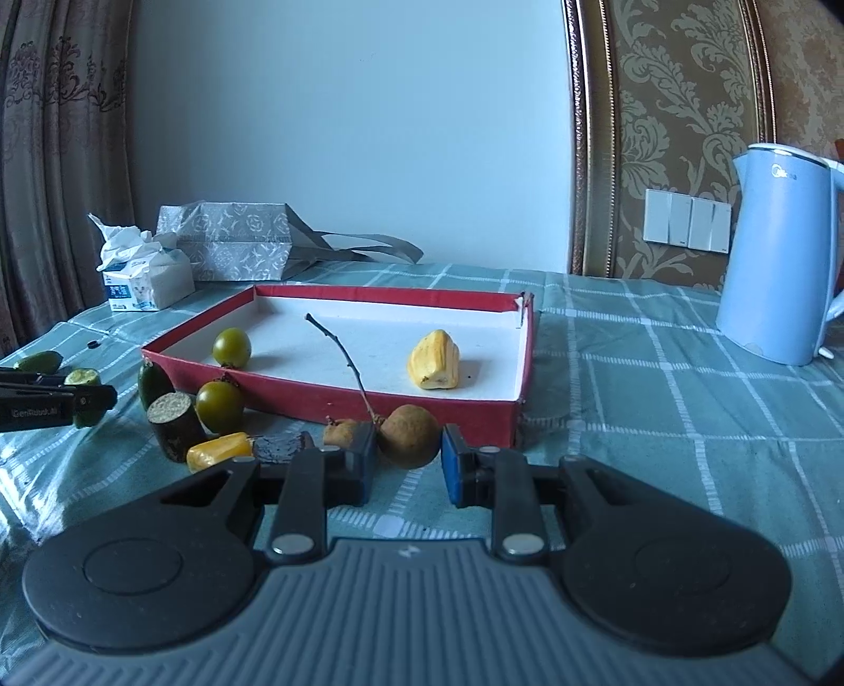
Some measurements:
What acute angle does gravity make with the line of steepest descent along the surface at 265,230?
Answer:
3°
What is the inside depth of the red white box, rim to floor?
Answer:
3cm
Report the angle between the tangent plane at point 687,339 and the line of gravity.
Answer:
90°
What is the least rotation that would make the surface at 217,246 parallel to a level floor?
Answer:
68°
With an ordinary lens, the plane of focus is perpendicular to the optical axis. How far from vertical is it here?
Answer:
26°
